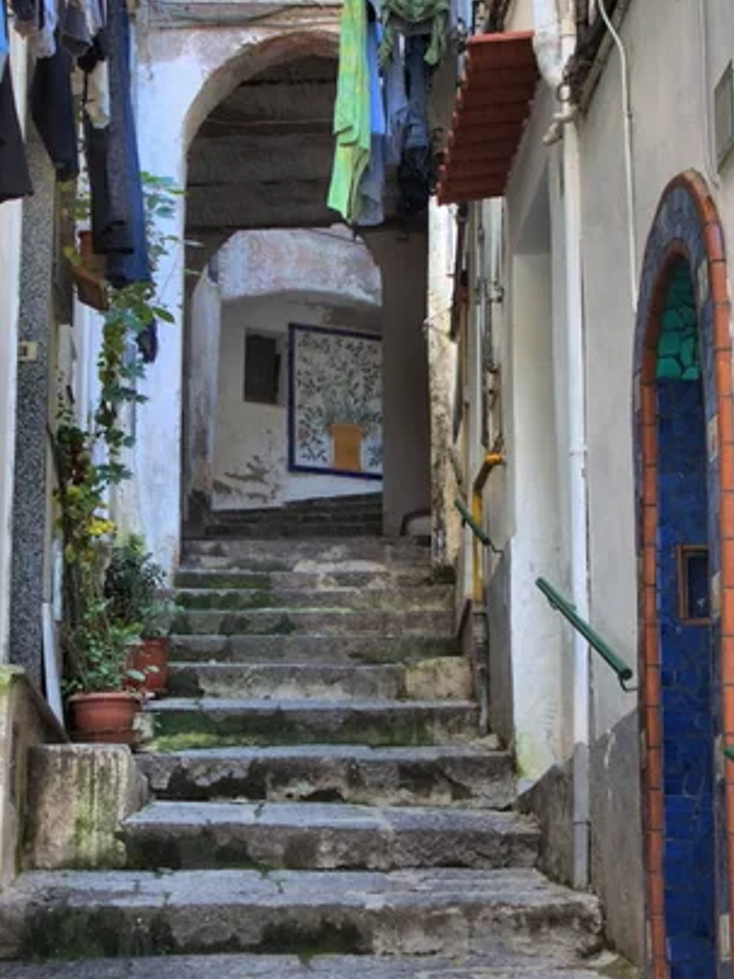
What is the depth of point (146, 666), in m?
8.199
